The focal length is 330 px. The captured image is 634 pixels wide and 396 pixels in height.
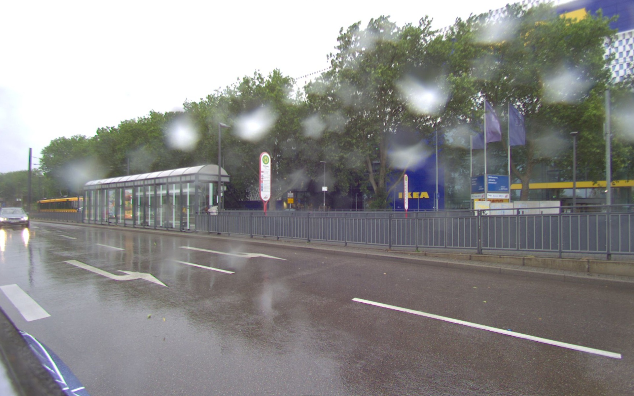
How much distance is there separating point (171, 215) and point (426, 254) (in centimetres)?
1558

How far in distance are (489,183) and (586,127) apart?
10.2 meters

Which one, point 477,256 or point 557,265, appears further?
point 477,256

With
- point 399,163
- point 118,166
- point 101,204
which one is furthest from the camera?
point 118,166

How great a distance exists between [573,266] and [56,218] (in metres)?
37.7

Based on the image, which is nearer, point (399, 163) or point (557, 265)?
point (557, 265)

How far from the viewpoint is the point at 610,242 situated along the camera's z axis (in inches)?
230

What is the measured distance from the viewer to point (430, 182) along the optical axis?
57618 mm

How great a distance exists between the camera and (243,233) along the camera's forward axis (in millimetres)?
12530

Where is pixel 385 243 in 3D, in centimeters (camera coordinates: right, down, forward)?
(192, 119, 860)

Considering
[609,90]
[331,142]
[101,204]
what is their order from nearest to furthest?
1. [609,90]
2. [101,204]
3. [331,142]

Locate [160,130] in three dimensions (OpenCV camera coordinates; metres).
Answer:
(-24.17, -10.24, 52.59)

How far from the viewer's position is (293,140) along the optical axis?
154ft

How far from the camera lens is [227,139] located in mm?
42206

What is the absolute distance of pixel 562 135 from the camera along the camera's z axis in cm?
2871

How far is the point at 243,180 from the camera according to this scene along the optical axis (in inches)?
2066

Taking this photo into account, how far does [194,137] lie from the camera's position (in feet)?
130

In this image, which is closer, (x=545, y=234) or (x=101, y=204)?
(x=545, y=234)

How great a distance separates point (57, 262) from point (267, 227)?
19.6 ft

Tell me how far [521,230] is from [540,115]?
29.3m

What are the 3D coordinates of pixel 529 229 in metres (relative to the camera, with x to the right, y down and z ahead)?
(4.34, 0.62, 6.57)

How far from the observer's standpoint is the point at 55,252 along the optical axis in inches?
425

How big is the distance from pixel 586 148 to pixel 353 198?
41956 mm
